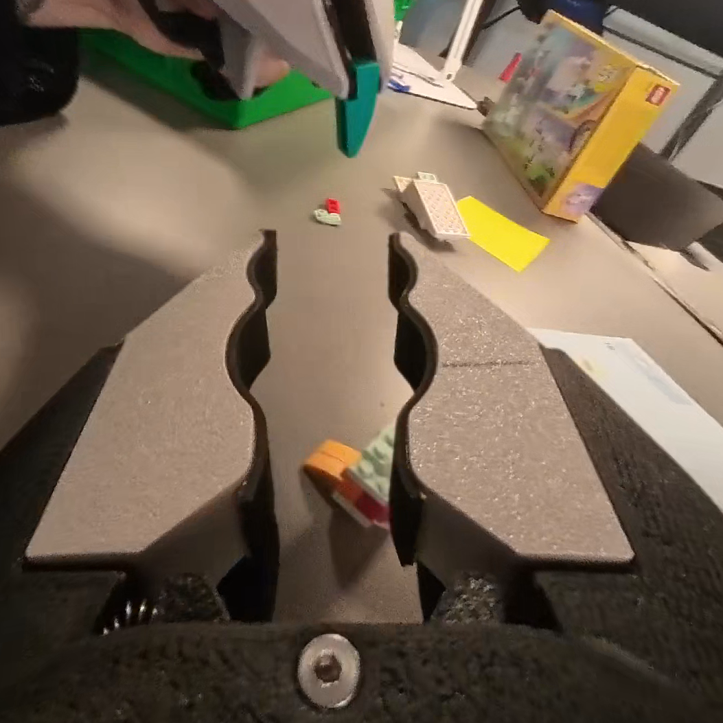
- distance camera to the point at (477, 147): 23.0 in
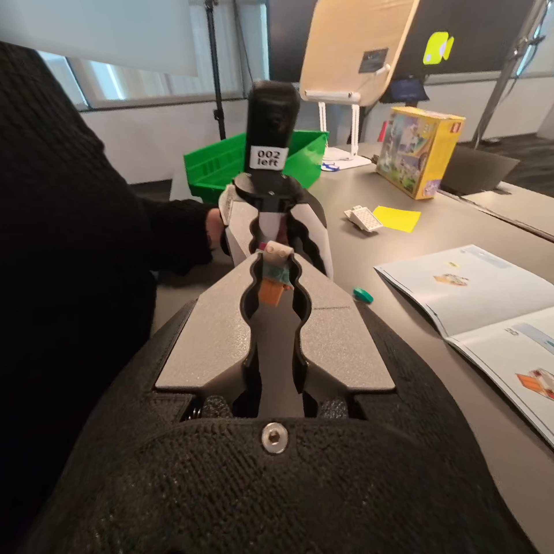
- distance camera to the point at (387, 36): 19.4 in
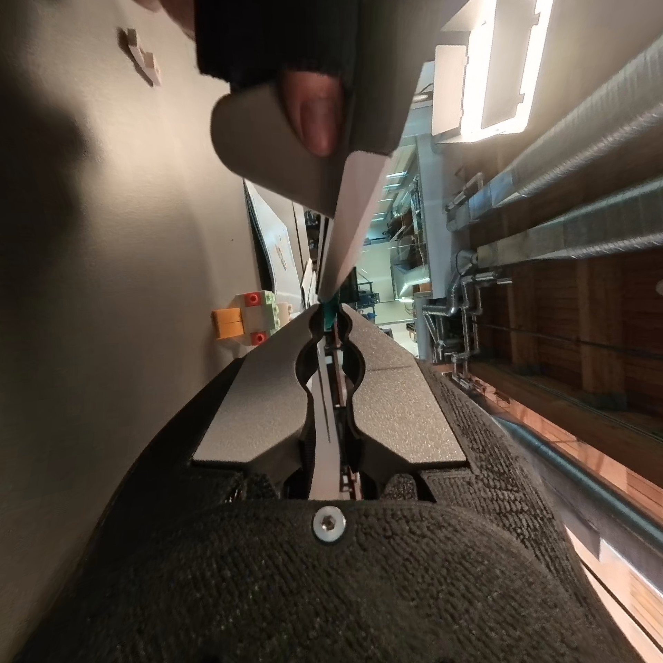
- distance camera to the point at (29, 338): 2.5 in
